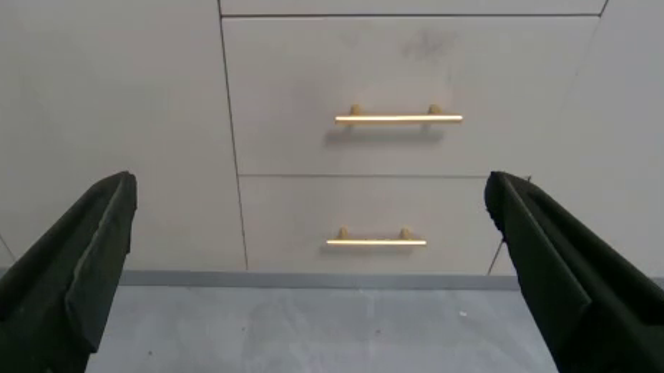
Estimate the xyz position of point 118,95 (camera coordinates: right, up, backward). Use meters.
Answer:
(-0.276, 0.118, -0.579)

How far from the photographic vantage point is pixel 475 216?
787mm

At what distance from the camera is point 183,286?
83.6cm

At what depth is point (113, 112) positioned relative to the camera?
59.5 cm

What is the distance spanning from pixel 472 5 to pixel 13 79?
0.561m

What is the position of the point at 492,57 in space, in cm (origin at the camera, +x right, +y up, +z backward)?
(19.2, 15.6, -59.4)

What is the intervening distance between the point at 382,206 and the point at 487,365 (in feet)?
1.035

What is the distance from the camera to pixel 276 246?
2.649 feet

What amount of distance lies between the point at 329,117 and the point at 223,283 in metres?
0.400

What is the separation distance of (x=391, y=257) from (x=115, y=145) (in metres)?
0.508

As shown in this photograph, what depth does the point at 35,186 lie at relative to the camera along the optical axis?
67.6 centimetres

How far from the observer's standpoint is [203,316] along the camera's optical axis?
31.20 inches

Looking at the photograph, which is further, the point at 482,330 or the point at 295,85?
the point at 482,330

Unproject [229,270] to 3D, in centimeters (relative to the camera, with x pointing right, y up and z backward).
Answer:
(-18.8, -15.4, -84.0)

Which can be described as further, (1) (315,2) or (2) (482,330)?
(2) (482,330)

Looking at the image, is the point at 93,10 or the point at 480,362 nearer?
the point at 93,10

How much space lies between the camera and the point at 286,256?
2.707 feet

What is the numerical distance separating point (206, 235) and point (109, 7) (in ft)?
1.288

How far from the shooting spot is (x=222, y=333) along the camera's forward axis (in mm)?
773

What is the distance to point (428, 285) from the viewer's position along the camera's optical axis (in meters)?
0.891

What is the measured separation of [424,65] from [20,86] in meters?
0.509
